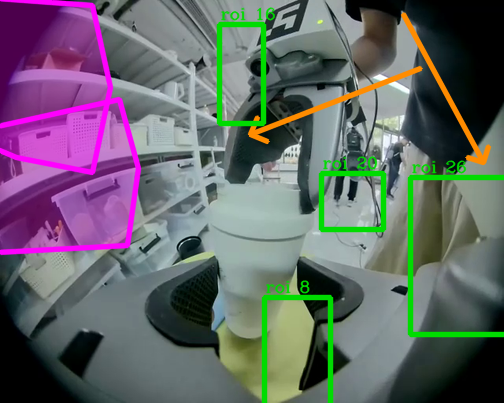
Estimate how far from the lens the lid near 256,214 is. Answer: Approximately 7.4 cm
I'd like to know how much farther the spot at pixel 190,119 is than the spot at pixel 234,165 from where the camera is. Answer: Approximately 87.9 cm
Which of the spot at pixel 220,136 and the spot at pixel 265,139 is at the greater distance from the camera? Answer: The spot at pixel 220,136
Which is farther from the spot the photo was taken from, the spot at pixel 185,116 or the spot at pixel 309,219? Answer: The spot at pixel 185,116
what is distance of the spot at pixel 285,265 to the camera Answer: Approximately 8.6 cm
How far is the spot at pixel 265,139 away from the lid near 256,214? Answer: Approximately 10.2 cm
